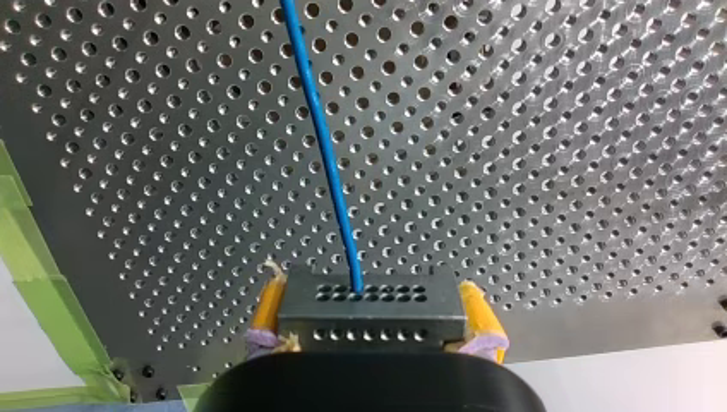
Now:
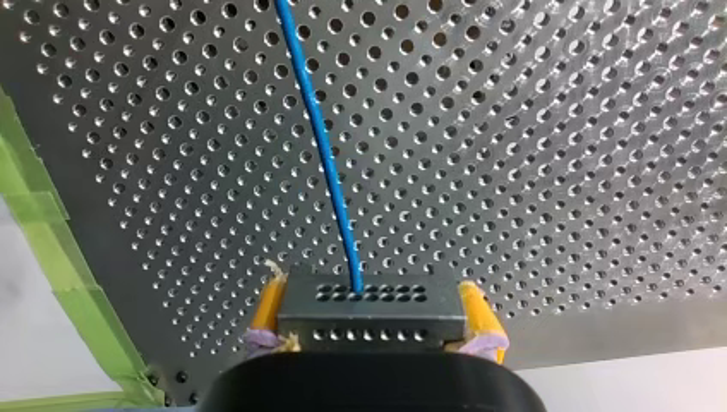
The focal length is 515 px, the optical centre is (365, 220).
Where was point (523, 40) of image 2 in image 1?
[500, 31]
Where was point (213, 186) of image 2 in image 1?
[183, 173]
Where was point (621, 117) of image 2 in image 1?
[595, 112]
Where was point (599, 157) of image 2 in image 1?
[572, 151]
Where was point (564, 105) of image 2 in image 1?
[540, 99]
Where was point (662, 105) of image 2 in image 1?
[635, 101]
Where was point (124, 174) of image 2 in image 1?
[90, 159]
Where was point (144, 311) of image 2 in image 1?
[111, 303]
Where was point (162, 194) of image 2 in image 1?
[129, 181]
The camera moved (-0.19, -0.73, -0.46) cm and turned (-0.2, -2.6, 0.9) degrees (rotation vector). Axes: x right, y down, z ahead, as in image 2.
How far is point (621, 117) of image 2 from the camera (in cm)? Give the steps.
Same point in image 1: (595, 112)
Lens distortion: small
Without the rotation = (595, 112) rotated by (0.2, 2.6, -0.9) degrees = (622, 104)
Disparity in y = 104 − 117 = -13 px
Pixels from centre = 104 − 220 = -116 px
Depth = (focal length × move down − pixels from centre × move ahead) ÷ disparity = (515 × (-0.73) − (-116) × (-0.46)) ÷ (-13) = (-375.95 − 53.36) ÷ (-13) = -429.31 ÷ (-13) = 33.0 cm
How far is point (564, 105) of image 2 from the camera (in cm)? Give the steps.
Same point in image 1: (540, 99)
Lens distortion: small
Without the rotation = (540, 99) rotated by (0.2, 2.6, -0.9) degrees = (565, 92)
Disparity in y = 92 − 105 = -13 px
Pixels from centre = 92 − 220 = -128 px
Depth = (focal length × move down − pixels from centre × move ahead) ÷ disparity = (515 × (-0.73) − (-128) × (-0.46)) ÷ (-13) = (-375.95 − 58.88) ÷ (-13) = -434.83 ÷ (-13) = 33.4 cm
